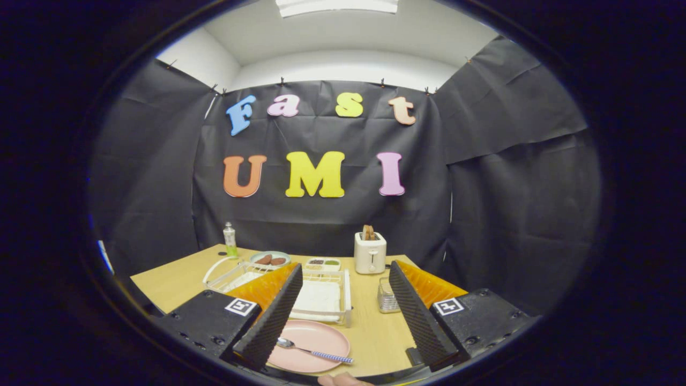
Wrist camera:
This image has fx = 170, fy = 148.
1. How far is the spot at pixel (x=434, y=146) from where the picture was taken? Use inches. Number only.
41.3
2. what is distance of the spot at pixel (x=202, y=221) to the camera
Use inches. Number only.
33.7
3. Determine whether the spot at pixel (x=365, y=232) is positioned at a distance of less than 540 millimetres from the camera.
No.
